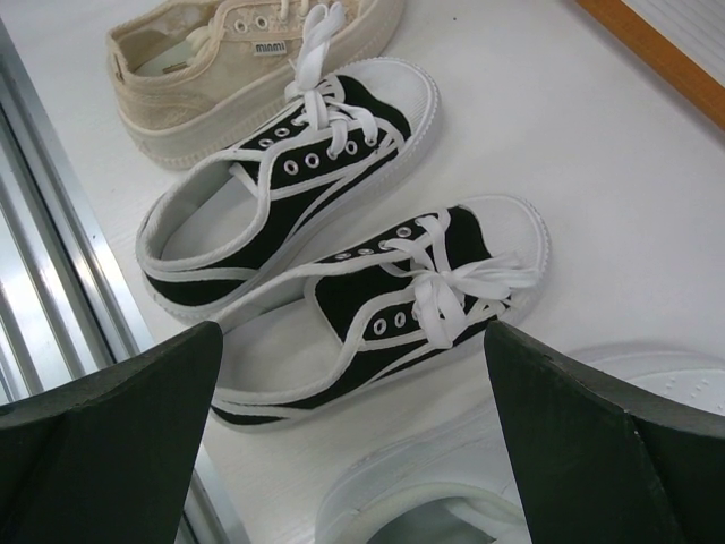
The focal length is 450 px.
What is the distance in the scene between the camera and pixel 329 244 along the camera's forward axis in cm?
32.4

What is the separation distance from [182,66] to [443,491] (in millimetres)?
302

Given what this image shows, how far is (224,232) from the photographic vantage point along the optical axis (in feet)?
0.97

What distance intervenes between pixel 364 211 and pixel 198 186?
11.8 centimetres

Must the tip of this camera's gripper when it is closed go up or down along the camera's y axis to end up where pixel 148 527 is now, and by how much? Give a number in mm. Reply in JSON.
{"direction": "down", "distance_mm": 37}

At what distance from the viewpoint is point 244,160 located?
0.26 metres

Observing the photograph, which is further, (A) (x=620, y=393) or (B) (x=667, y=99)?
(B) (x=667, y=99)

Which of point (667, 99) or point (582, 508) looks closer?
point (582, 508)

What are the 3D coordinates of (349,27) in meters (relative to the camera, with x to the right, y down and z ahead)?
(-0.009, -0.181, 0.321)

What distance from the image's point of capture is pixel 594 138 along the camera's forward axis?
342 millimetres

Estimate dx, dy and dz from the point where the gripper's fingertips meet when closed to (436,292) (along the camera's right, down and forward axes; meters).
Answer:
(0.043, -0.011, 0.084)

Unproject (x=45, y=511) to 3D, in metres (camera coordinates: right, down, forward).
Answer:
(-0.048, 0.036, 0.067)

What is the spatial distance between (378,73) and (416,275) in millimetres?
158

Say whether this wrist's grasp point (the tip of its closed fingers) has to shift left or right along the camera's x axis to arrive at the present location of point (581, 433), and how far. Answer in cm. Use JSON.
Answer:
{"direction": "right", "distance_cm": 4.7}

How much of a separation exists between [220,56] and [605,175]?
0.947 feet

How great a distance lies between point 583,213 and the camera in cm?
32.8

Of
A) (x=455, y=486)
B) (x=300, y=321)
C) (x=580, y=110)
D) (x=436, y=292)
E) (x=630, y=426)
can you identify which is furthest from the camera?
(x=580, y=110)

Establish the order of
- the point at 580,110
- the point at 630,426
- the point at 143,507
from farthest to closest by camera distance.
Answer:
the point at 580,110
the point at 143,507
the point at 630,426

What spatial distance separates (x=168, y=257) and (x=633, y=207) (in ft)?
1.07

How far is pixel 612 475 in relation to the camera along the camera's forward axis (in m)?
0.08

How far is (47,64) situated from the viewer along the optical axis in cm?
37.0

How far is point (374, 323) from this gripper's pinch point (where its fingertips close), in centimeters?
8.4

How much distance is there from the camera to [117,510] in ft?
0.28

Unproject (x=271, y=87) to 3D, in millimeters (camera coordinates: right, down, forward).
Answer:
(-64, -133, 312)

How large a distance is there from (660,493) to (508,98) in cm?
34.4

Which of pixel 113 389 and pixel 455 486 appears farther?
pixel 455 486

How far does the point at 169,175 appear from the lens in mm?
342
